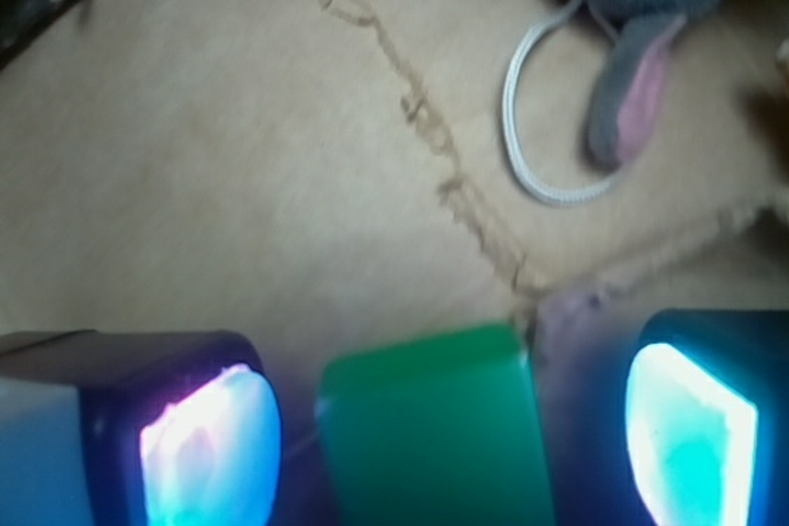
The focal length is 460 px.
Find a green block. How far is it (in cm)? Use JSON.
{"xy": [428, 422], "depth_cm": 6.3}
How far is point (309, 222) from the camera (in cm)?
8.7
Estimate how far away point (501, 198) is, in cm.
8.8
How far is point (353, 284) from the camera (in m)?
0.09
